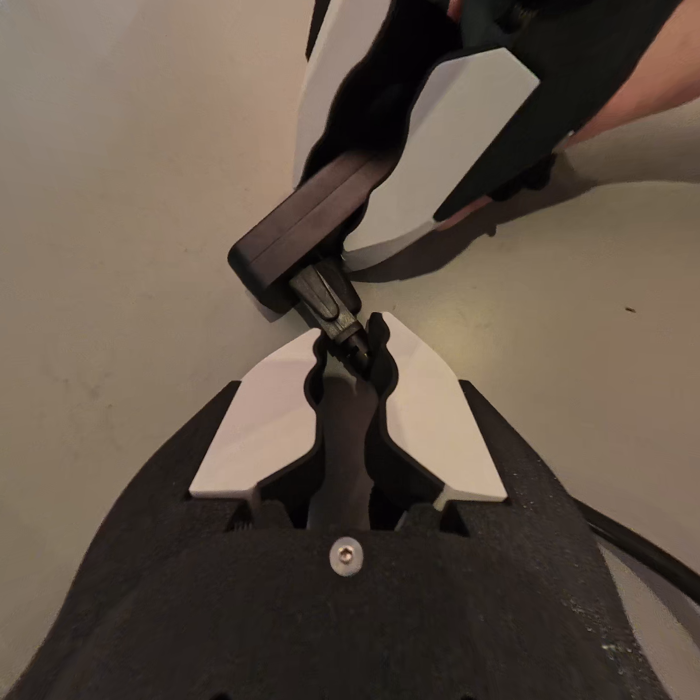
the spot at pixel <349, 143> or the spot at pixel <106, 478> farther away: The spot at pixel <106, 478>
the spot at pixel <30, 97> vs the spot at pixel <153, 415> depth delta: 2.8 centimetres
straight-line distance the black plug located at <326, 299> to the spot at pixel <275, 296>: 2.3 centimetres
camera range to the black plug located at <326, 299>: 12.2 centimetres
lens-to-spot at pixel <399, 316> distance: 14.8 centimetres
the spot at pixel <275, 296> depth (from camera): 12.7 centimetres
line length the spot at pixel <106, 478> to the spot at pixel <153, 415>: 4.1 centimetres
